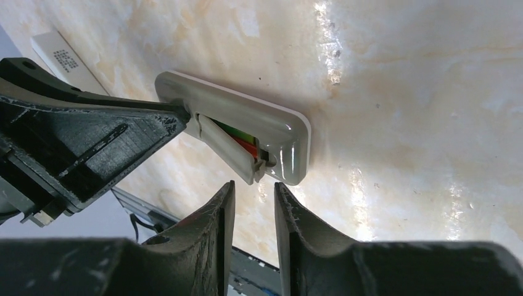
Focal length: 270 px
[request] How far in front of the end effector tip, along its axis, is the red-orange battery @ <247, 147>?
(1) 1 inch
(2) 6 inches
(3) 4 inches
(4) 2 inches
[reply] (1) 1 inch
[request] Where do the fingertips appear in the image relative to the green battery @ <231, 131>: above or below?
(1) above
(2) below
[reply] (2) below
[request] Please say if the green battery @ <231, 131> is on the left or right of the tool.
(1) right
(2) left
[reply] (2) left
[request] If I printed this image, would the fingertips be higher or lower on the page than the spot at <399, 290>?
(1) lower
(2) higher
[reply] (2) higher
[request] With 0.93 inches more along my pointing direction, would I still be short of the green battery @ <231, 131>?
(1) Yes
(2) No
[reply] (1) Yes
